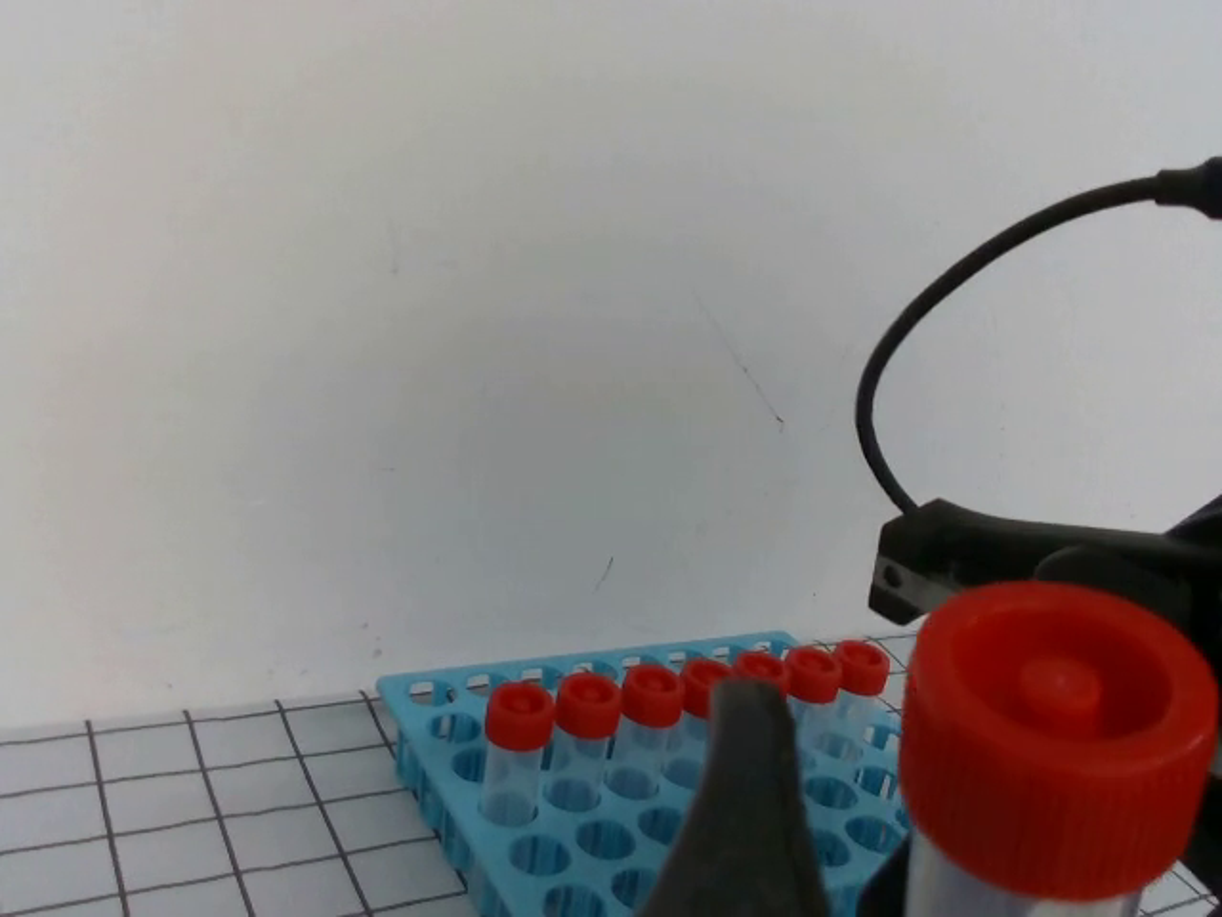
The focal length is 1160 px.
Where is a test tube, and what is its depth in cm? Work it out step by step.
Pixel: (520, 715)
Endpoints: (504, 825), (524, 683)
Size in the image = √((524 − 504)² + (825 − 683)²) = 143 px
Real size ≈ 6.8 cm
Depth = focal length × real size ÷ size in the image = 1160 × 6.8 ÷ 143 = 55.2 cm
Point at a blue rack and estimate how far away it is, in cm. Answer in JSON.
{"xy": [575, 864], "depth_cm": 53.2}
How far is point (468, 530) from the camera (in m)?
0.716
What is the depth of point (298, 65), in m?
0.568
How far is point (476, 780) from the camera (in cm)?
60.1
